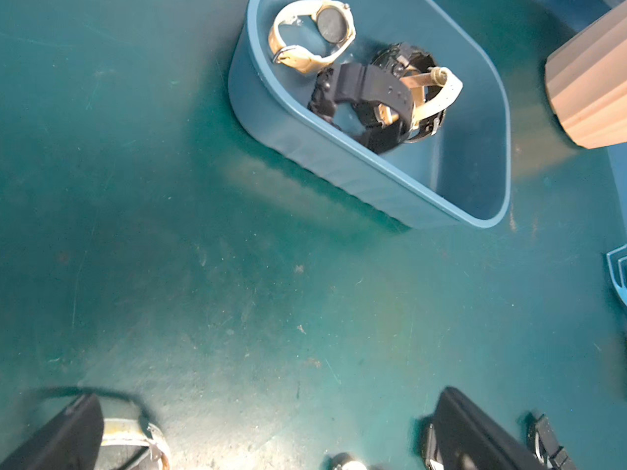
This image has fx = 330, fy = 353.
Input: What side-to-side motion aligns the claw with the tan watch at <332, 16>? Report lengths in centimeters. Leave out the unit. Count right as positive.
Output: 5.0
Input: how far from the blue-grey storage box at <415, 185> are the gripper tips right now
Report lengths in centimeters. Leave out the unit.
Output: 16.6
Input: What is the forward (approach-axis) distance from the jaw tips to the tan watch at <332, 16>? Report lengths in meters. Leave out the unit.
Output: 0.236
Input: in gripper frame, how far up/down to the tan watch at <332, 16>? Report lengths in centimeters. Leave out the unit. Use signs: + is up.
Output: 9.1
